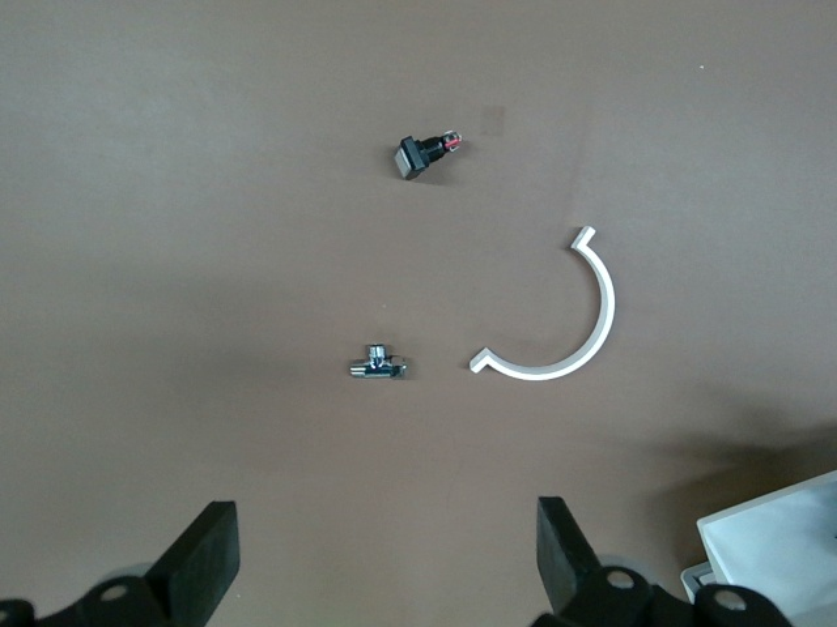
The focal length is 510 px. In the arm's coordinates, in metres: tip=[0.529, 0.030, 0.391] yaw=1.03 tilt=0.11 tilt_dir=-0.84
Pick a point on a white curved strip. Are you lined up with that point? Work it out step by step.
White curved strip: pixel (487, 358)
Spot straight below the gripper: (425, 306)
Error right in the picture ≈ 0.066 m
Error up in the picture ≈ -0.054 m
Picture right, in the arm's axes = (cos(yaw), sin(yaw)) = (cos(1.03), sin(1.03)) = (0.515, 0.857)
Picture up, in the arm's axes = (-sin(yaw), cos(yaw)) = (-0.857, 0.515)
Move = error right * picture right + error up * picture up = 0.066 * (0.515, 0.857) + (-0.054) * (-0.857, 0.515) = (0.080, 0.029) m
Goal = tip + move = (0.529, 0.030) + (0.080, 0.029) = (0.609, 0.059) m
Length of the move = sqrt(0.080^2 + 0.029^2) = 0.085 m
Lined up (within 0.02 m)? 0.085 >= 0.02, so no
